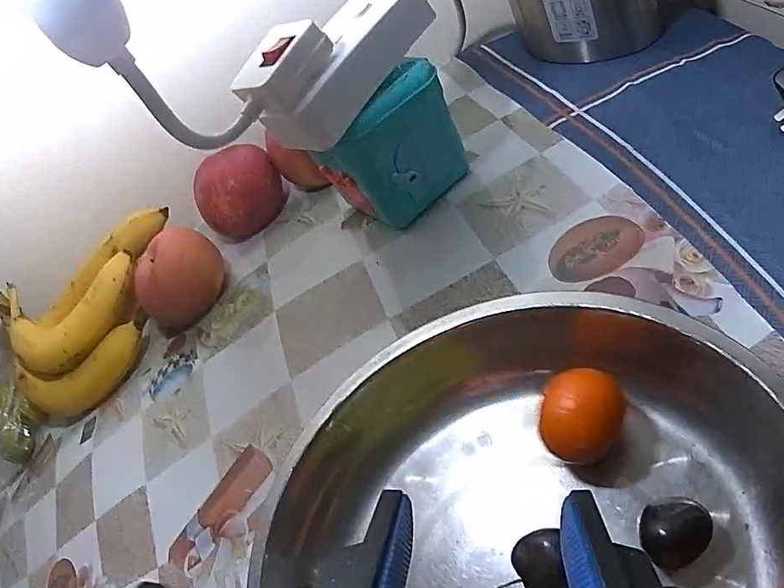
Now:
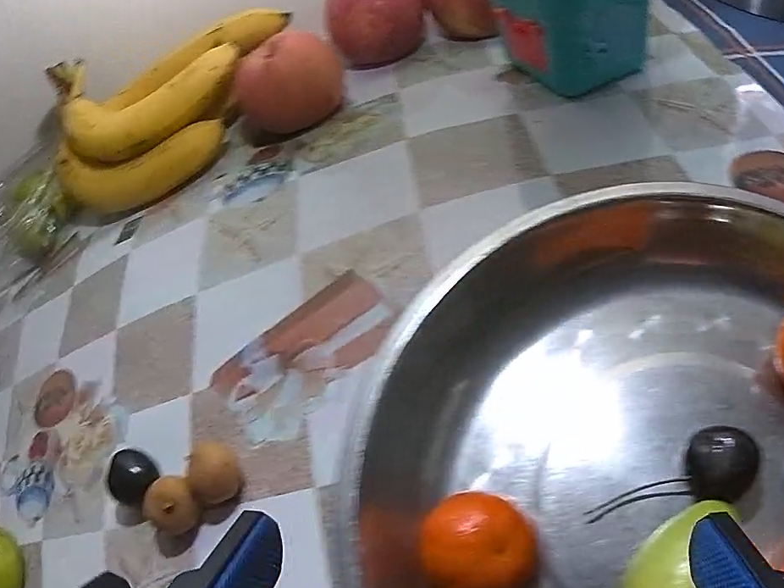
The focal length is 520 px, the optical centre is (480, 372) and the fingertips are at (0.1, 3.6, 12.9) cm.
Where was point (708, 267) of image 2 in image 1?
[532, 369]
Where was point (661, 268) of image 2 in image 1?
[486, 385]
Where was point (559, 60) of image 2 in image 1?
[379, 201]
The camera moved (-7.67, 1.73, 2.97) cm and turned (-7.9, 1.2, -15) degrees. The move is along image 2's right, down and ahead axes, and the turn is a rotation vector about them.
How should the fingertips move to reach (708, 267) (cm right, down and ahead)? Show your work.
In image 1: (532, 369)
Lens distortion: too large to triangulate
Estimated depth ≈ 19.8 cm
Right of the camera ≈ 9.4 cm
Down from the camera ≈ -4.4 cm
From the fingertips = (right, down, depth) - fingertips = (9.4, -4.4, 19.8) - (0.1, 3.6, 12.9) = (9.3, -8.0, 6.9) cm
Would closing now pinch that exact spot? no
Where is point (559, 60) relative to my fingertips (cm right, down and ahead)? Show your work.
In image 1: (379, 201)
Lens distortion: too large to triangulate
Estimated depth ≈ 24.8 cm
Right of the camera ≈ 4.3 cm
Down from the camera ≈ -17.2 cm
From the fingertips = (right, down, depth) - fingertips = (4.3, -17.2, 24.8) - (0.1, 3.6, 12.9) = (4.2, -20.8, 11.9) cm
Would closing now pinch that exact spot? no
